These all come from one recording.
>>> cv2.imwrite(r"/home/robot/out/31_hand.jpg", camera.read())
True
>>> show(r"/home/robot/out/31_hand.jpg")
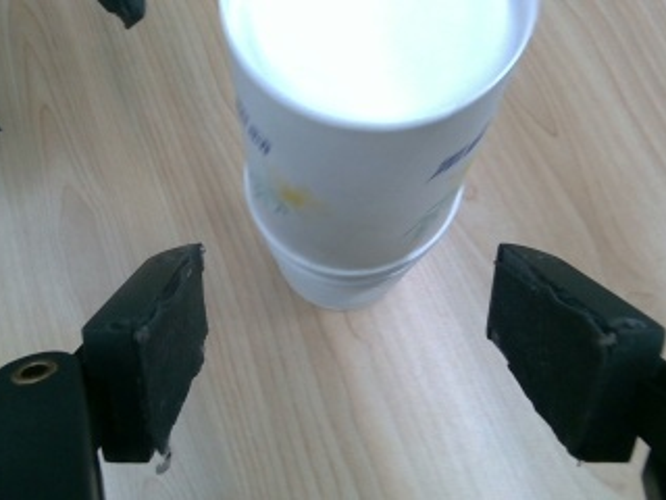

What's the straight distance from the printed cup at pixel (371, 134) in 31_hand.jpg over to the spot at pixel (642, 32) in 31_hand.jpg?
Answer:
30.1 cm
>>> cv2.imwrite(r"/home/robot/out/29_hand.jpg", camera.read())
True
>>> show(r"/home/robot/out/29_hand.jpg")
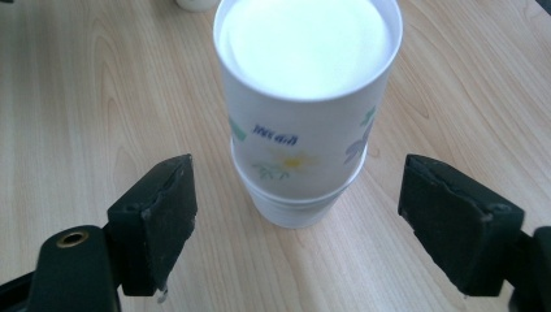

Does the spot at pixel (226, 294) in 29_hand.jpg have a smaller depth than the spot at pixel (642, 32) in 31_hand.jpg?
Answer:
yep
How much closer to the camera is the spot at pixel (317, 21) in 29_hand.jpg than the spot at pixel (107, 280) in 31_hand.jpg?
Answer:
16.0 cm
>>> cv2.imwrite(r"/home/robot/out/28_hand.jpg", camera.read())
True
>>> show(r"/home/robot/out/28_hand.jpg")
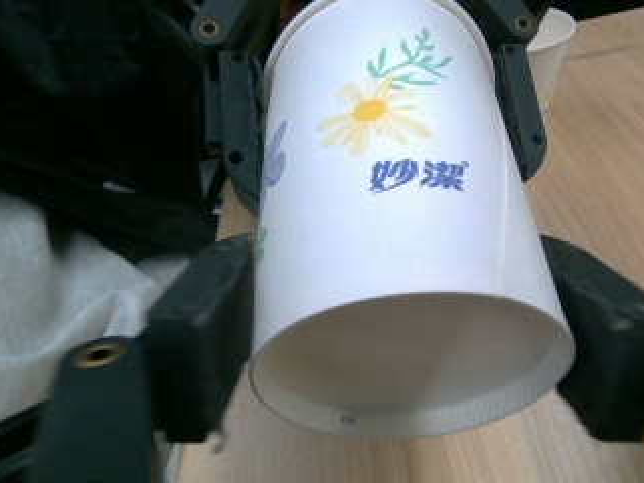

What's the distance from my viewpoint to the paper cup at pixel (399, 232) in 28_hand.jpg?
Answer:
6.1 cm
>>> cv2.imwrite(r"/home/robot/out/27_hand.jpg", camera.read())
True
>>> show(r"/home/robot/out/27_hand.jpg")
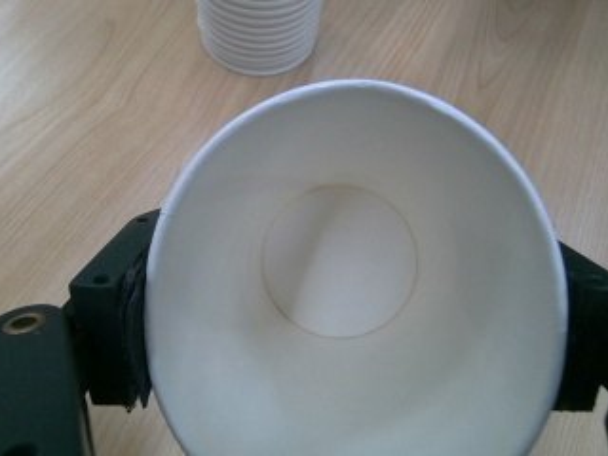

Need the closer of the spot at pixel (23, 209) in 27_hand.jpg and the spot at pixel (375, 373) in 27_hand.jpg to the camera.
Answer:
the spot at pixel (375, 373) in 27_hand.jpg
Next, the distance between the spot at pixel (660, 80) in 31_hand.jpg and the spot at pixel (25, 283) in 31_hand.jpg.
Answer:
39.9 cm
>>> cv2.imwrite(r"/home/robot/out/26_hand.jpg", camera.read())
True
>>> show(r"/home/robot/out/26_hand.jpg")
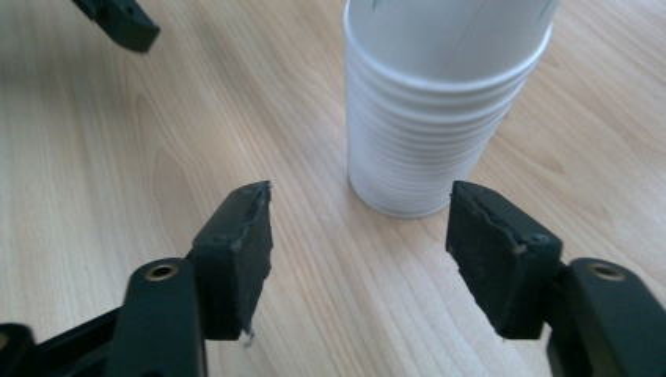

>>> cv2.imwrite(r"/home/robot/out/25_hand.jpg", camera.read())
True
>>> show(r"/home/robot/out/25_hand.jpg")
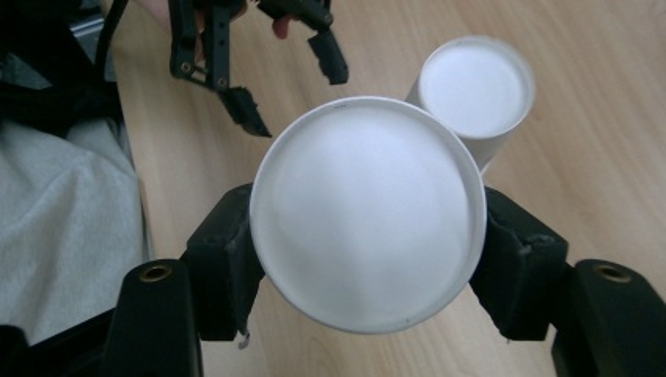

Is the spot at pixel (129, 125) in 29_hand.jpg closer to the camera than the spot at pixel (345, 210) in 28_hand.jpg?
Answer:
nope
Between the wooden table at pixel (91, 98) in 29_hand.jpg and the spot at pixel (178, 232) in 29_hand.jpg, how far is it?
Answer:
27.9 cm
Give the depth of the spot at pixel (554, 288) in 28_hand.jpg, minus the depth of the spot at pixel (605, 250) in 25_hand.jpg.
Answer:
-24.6 cm
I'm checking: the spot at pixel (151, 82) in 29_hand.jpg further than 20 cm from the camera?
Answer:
yep
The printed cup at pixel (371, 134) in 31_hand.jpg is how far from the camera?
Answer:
8.7 cm
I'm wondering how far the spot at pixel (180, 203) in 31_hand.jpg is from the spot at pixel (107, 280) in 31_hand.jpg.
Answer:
6.1 cm
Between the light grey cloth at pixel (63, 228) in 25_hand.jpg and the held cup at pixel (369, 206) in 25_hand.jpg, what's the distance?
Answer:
33.4 cm
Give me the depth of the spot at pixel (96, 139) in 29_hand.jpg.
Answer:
27.5 cm
